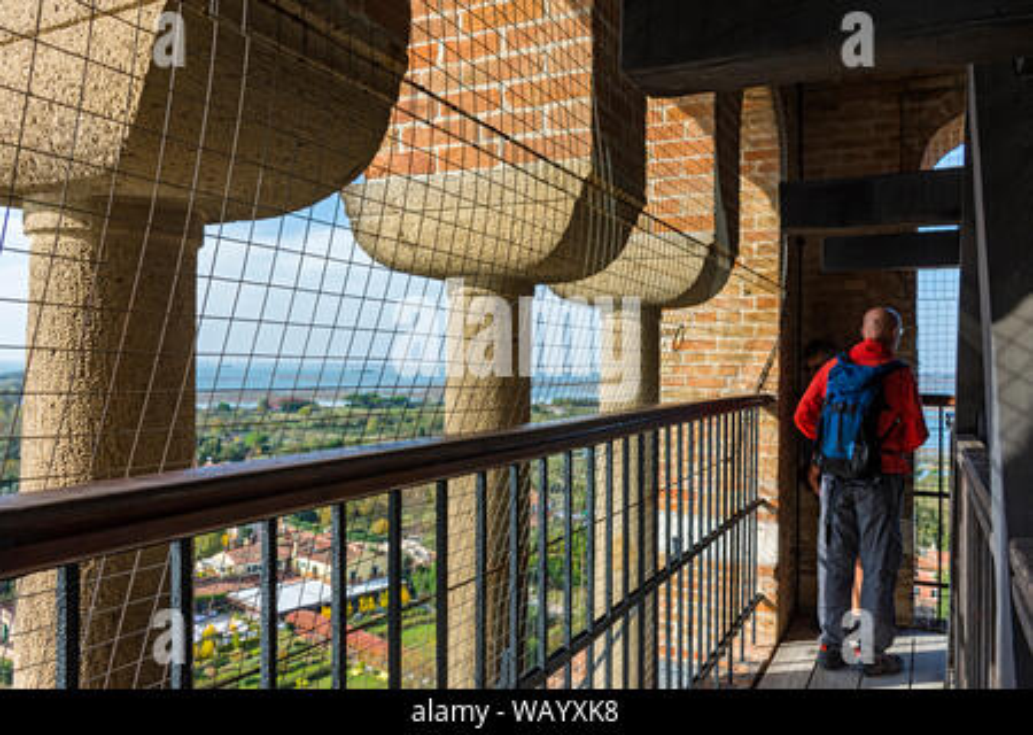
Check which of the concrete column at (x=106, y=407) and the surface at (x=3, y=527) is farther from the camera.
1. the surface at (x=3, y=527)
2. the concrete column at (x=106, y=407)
2. the concrete column at (x=106, y=407)
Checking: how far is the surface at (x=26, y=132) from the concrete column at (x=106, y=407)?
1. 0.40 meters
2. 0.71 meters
2. 0.71 meters
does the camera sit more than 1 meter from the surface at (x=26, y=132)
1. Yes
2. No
1. Yes
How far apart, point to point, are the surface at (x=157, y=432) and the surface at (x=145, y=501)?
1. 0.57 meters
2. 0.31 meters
1. 0.57 meters
